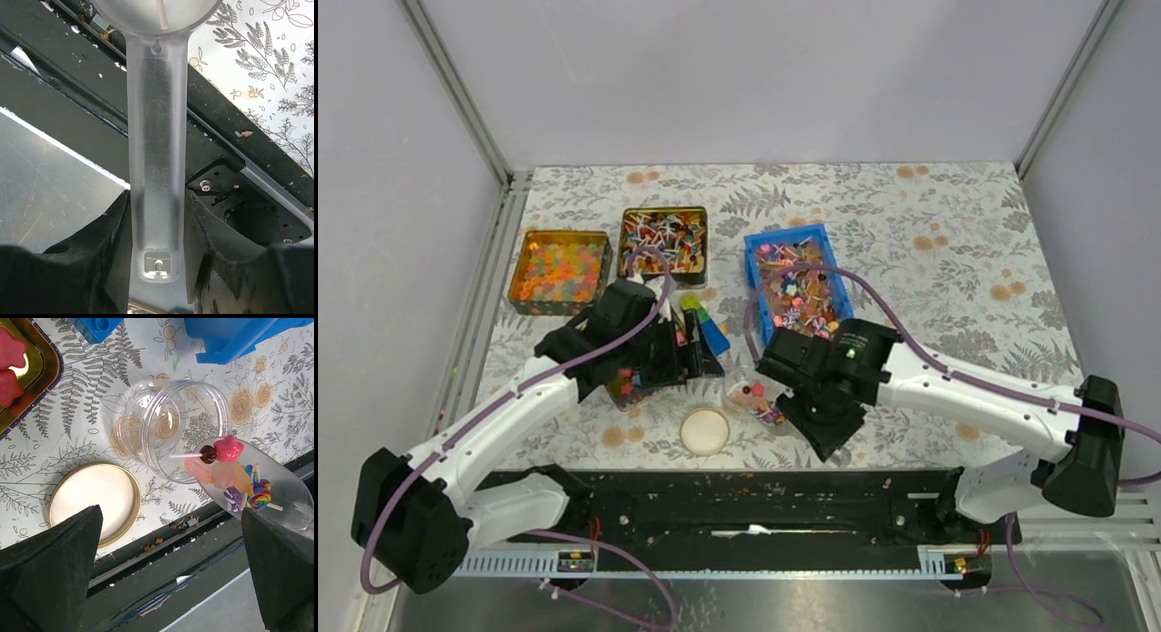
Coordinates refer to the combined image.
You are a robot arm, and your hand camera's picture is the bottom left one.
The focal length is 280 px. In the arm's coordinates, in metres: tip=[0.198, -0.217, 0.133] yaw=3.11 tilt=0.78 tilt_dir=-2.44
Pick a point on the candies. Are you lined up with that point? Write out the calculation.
Candies: pixel (231, 475)
Going straight down, the gripper lands at: (86, 456)
Offset right in the picture ≈ 0.087 m
Offset up in the picture ≈ -0.009 m
Picture right, in the arm's axes = (cos(yaw), sin(yaw)) = (cos(3.11), sin(3.11)) = (-1.000, 0.032)
Picture up, in the arm's axes = (-sin(yaw), cos(yaw)) = (-0.032, -1.000)
Move = offset right × picture right + offset up × picture up = 0.087 × (-1.000, 0.032) + (-0.009) × (-0.032, -1.000) = (-0.087, 0.012) m
New position = tip + move = (0.198, -0.217) + (-0.087, 0.012) = (0.111, -0.205) m
Distance to move = √((-0.087)² + 0.012²) = 0.088 m
Lined up (within 0.02 m)? 0.088 ≥ 0.02, so no
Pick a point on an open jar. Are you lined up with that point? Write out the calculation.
Open jar: pixel (170, 416)
Going straight down, the gripper lands at: (86, 456)
Offset right in the picture ≈ 0.086 m
Offset up in the picture ≈ 0.027 m
Picture right, in the arm's axes = (cos(yaw), sin(yaw)) = (cos(3.11), sin(3.11)) = (-1.000, 0.032)
Picture up, in the arm's axes = (-sin(yaw), cos(yaw)) = (-0.032, -1.000)
Move = offset right × picture right + offset up × picture up = 0.086 × (-1.000, 0.032) + 0.027 × (-0.032, -1.000) = (-0.087, -0.024) m
New position = tip + move = (0.198, -0.217) + (-0.087, -0.024) = (0.111, -0.241) m
Distance to move = √((-0.087)² + (-0.024)²) = 0.090 m
Lined up (within 0.02 m)? 0.090 ≥ 0.02, so no
